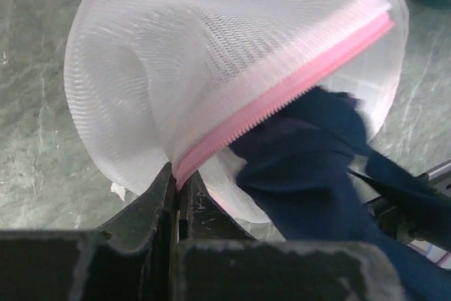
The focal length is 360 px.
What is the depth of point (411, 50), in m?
0.370
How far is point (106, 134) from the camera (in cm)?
19.3
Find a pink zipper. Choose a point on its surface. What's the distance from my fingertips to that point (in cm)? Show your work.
Where the fingertips would meet: pixel (183, 170), depth ≈ 14.9 cm
Pink zipper: pixel (291, 88), depth ≈ 10.3 cm
Ahead = object depth - fingertip depth = 10.3 - 14.9 = -4.6 cm
Right of the fingertips ≈ 3.3 cm
Down from the fingertips ≈ -2.9 cm
Distance = √(ahead² + right² + down²) = √((-4.6)² + 3.3² + (-2.9)²) = 6.4 cm
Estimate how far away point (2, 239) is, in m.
0.034
